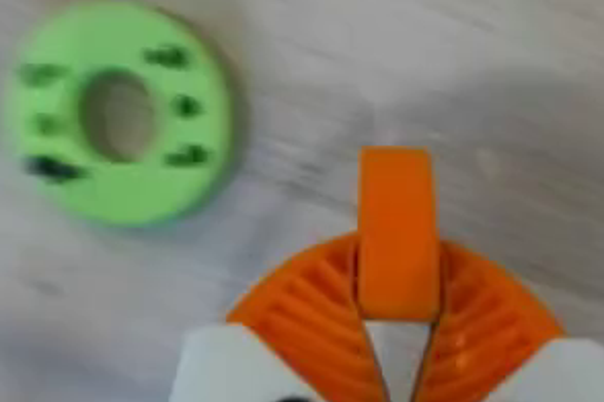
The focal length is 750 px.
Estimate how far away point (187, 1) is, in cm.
30.7
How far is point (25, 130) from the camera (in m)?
0.298
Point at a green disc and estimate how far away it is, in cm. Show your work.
Pixel: (107, 39)
Edge pixels: (7, 113), (231, 113)
Size in pixels = 231 - 7 = 224 px
Real size: about 9.0 cm
Distance = focal length * real size / size in pixels = 750 * 9.0 / 224 = 30.1 cm
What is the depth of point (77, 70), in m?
0.294
